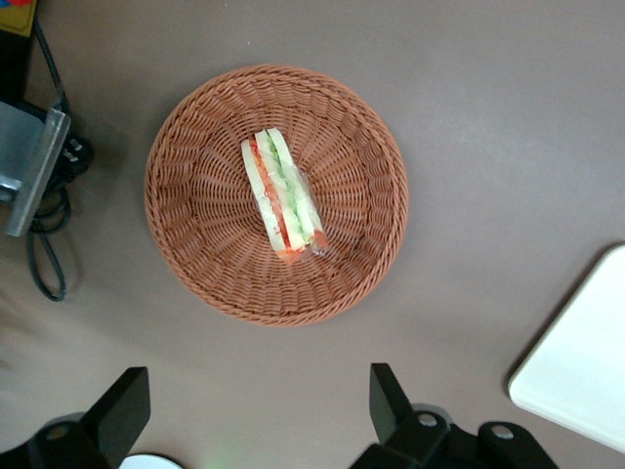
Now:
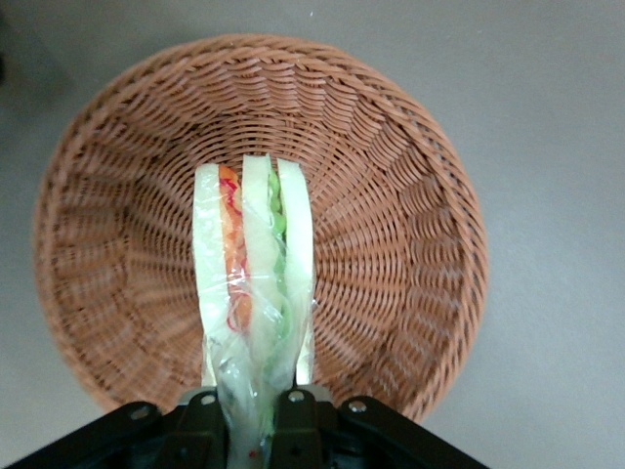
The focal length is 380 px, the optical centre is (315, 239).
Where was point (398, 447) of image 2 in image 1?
on the gripper
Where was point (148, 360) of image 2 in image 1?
[236, 281]
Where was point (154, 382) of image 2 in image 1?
[245, 292]
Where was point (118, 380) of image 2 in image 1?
[224, 295]
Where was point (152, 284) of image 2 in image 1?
[221, 237]
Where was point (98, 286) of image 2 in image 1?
[192, 248]
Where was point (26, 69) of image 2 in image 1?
[104, 142]
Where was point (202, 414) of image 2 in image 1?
on the gripper
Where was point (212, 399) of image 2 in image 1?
on the gripper
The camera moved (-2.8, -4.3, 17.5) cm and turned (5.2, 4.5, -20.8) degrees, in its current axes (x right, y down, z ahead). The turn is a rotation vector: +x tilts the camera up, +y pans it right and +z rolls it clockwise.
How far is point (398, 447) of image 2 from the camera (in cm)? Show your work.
Same point in image 1: it moves with the camera, so can't triangulate
Depth ~ 9.3 cm
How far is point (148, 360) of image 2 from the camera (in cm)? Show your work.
Same point in image 1: (236, 281)
Lens distortion: small
Without the rotation = (236, 281) rotated by (-5.2, -4.5, 20.8) degrees = (187, 279)
Disparity in y = 279 - 360 = -81 px
Pixels from centre = 279 - 239 = 40 px
Depth = (focal length * move down - pixels from centre * move ahead) / disparity = (380 * (-4.3) - 40 * 17.5) / (-81) = (-1634 - 700) / (-81) = -2334 / (-81) = 28.8 cm
